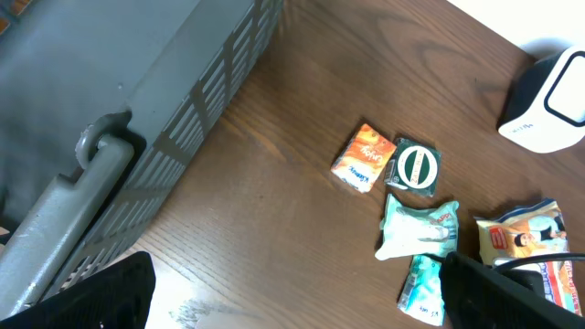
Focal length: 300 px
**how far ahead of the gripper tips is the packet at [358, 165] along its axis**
Around 259 mm

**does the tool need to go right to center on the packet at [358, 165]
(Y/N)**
Y

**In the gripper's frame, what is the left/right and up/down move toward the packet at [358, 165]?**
79 mm to the right, then 90 mm down

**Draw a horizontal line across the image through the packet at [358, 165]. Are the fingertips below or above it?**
Below

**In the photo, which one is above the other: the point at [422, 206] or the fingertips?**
The point at [422, 206]

